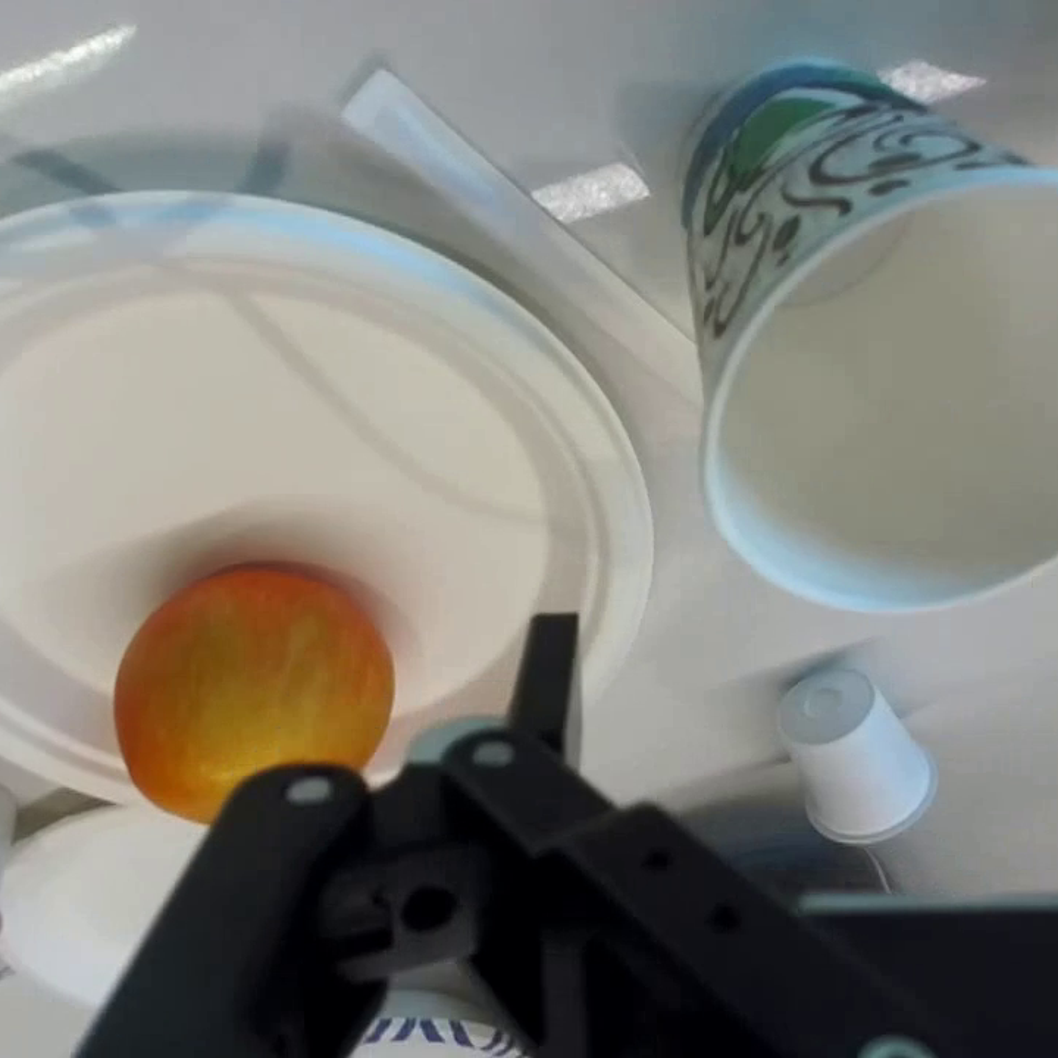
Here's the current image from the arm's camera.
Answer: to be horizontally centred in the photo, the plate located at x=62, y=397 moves right.
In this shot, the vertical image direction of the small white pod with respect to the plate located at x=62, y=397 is down.
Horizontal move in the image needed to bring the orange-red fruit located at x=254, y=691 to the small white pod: right.
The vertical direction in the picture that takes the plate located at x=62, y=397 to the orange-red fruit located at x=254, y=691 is down.
